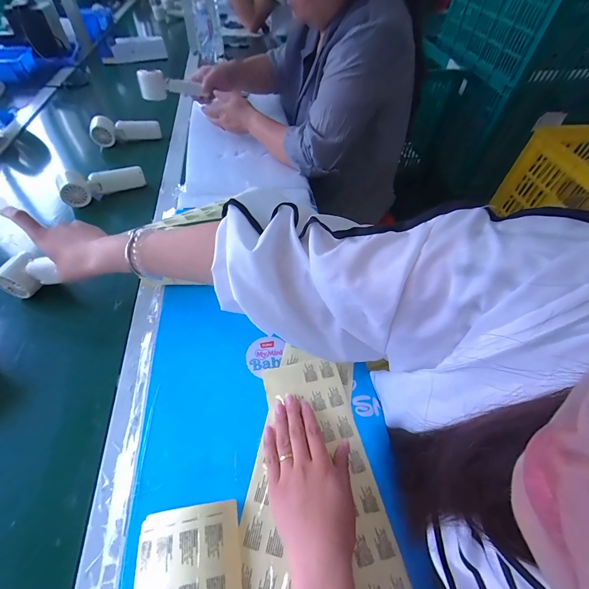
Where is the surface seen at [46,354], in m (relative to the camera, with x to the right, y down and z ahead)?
(-0.366, 0.088, 0.427)

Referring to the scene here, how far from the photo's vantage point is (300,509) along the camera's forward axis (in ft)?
0.913

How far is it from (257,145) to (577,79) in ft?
4.165

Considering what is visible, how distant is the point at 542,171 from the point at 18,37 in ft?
6.029

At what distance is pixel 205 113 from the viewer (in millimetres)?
796

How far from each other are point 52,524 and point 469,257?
46.3cm

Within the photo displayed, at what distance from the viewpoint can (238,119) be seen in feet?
2.443

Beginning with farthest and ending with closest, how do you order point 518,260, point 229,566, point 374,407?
1. point 374,407
2. point 229,566
3. point 518,260

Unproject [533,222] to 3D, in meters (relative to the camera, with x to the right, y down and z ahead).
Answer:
(0.151, -0.045, 0.193)

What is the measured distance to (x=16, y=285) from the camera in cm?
44.0

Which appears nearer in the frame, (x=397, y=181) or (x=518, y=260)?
(x=518, y=260)

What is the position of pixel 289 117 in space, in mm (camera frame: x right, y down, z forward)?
(-20, -631, 1069)

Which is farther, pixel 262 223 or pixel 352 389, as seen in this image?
pixel 352 389

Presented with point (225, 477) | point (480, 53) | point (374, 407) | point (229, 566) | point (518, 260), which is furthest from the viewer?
point (480, 53)

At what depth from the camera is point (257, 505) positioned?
309 mm

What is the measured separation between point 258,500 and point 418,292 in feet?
0.891

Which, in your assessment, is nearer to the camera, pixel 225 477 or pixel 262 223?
pixel 262 223

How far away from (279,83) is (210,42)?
1.661ft

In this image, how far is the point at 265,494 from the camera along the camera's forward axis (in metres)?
0.317

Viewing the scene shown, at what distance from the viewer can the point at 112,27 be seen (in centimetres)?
149.5

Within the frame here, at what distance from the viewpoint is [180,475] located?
320mm

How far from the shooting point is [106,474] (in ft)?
1.067

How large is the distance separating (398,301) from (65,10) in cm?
186.6
